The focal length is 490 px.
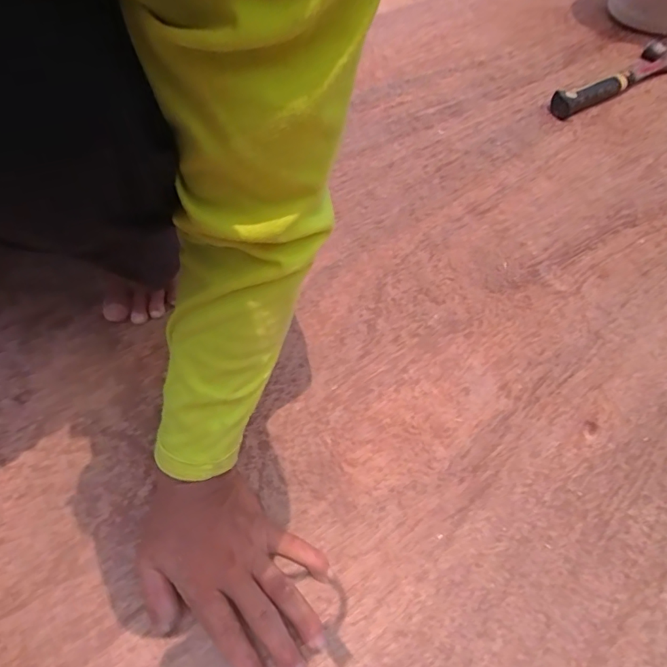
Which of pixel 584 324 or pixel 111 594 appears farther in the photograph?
pixel 584 324

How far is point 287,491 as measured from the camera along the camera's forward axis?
1.367 ft

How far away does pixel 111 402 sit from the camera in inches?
18.49

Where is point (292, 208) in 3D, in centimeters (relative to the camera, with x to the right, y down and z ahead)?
(-2.0, -6.1, 23.8)

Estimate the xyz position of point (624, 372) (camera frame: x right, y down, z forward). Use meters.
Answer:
(0.291, 0.040, 0.489)

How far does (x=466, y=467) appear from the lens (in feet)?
1.419

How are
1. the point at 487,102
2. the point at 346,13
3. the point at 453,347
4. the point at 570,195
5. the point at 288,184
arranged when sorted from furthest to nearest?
the point at 487,102 → the point at 570,195 → the point at 453,347 → the point at 288,184 → the point at 346,13

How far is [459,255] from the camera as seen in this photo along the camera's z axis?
1.869 ft

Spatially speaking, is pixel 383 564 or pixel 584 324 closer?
pixel 383 564

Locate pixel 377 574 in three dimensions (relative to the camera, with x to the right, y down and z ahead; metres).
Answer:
(0.035, 0.192, 0.382)

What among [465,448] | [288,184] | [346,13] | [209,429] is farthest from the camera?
[465,448]

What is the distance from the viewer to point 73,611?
1.183ft

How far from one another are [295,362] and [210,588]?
0.221 meters

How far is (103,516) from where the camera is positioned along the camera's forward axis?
0.403 m

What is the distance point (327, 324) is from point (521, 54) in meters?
0.643

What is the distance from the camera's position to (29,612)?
0.358 metres

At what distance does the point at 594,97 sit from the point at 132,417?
773mm

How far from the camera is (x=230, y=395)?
34.8 centimetres

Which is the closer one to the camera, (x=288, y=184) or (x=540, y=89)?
(x=288, y=184)

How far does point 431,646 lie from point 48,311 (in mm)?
495

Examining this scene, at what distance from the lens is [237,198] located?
0.760ft

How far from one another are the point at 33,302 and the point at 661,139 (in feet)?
2.682

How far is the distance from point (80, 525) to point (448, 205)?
20.64 inches
